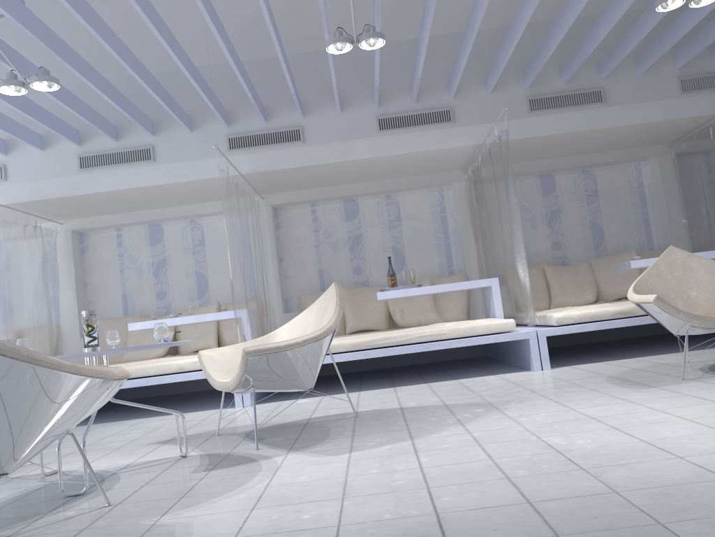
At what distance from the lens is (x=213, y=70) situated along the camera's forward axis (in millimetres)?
5817

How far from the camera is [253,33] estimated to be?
17.4ft

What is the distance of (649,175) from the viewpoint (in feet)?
22.5

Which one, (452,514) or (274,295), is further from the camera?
(274,295)

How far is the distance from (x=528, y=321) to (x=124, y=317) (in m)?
4.30

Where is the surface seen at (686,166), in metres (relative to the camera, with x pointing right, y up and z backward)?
(3.38, 1.04, -6.37)

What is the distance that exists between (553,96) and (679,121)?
47.9 inches

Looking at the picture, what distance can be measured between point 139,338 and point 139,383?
1966 mm

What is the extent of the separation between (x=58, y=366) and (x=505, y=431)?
1718 mm

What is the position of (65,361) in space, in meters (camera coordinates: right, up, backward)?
(-0.84, -0.27, -1.78)

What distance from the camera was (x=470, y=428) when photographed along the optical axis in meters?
2.70

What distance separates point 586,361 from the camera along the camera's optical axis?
15.8 ft

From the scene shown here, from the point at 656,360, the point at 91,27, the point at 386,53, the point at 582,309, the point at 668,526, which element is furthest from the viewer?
the point at 386,53

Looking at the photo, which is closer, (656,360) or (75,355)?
(75,355)

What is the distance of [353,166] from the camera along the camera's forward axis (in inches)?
234

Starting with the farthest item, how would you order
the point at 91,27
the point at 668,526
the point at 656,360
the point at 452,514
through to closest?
the point at 656,360
the point at 91,27
the point at 452,514
the point at 668,526

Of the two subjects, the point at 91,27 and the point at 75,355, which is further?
the point at 91,27

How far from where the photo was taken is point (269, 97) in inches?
228

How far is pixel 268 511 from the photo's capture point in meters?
1.84

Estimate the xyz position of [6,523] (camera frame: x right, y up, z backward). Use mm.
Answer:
(-1176, -853, -2075)

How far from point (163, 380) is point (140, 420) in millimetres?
331

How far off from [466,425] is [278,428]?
1110mm

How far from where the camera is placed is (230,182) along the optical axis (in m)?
5.20
